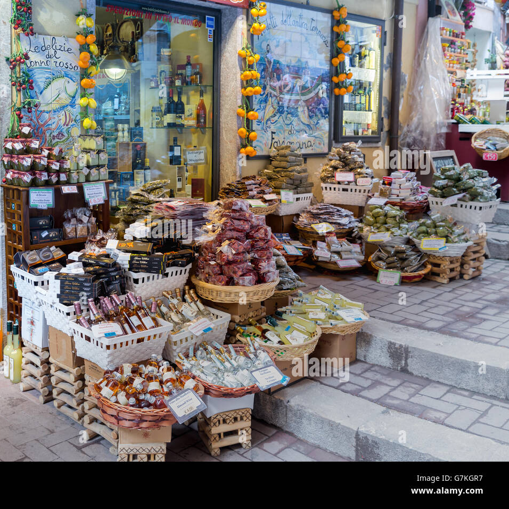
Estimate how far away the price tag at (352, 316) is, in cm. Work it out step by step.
Endpoints: (336, 311), (367, 319)
True span ≈ 23.1 cm
Span in pixels = √((367 − 336)² + (319 − 311)²) = 32 px
Focal length ≈ 610 px
Depth = focal length × true span / span in pixels = 610 × 23.1 / 32 = 440.3 cm
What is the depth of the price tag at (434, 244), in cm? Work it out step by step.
Endpoints: (420, 244), (445, 244)
True span ≈ 23.6 cm
Span in pixels = 445 − 420 = 25 px
Depth = focal length × true span / span in pixels = 610 × 23.6 / 25 = 575.8 cm
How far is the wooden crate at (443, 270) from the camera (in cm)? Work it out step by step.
Endpoints: (426, 275), (459, 275)
True span ≈ 32.6 cm
Span in pixels = 459 − 426 = 33 px
Depth = focal length × true span / span in pixels = 610 × 32.6 / 33 = 602.6 cm
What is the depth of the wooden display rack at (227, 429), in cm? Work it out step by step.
Endpoints: (198, 430), (251, 430)
True span ≈ 30.9 cm
Span in pixels = 251 − 198 = 53 px
Depth = focal length × true span / span in pixels = 610 × 30.9 / 53 = 355.6 cm
